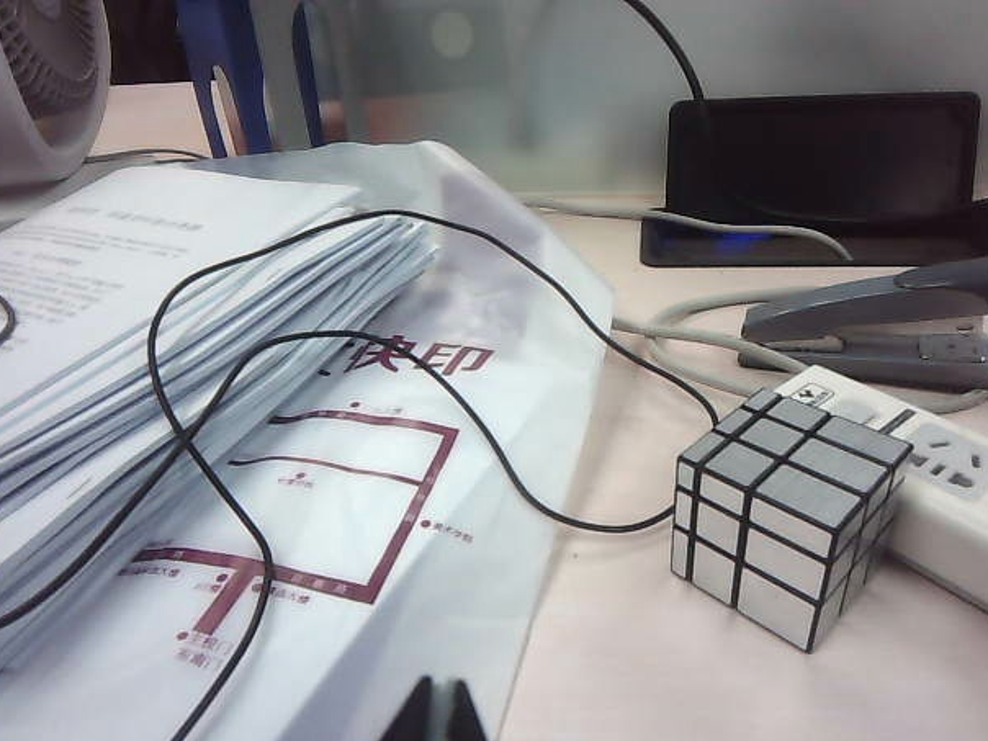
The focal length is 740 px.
Query: If the camera had to face away from the cube seen at <785, 489>, which way would it rotate, left or right?
Result: left
Query: Suppose a depth sensor's output is colored so far things are bright and near things are dark. Which of the stapler seen at <905, 327> or the cube seen at <785, 489> shows up brighter?
Result: the stapler
Query: If the two vertical halves of the frame changed places, would the cube seen at <785, 489> be found to the left of the centre line?
Result: yes
Query: To make the power strip seen at <961, 519> as far from the camera as the stapler seen at <905, 327>, which way would the power strip seen at <961, 519> need to move, toward the camera or away from the camera?
Result: away from the camera
Query: To extend this photo's scene beyond the gripper, continuing away from the power strip seen at <961, 519>, should I add canvas on the right or left edge?
Result: left
Query: If the power strip seen at <961, 519> were moved across to the opposite side of the gripper, which way would it go in the image, right or left?
Result: left
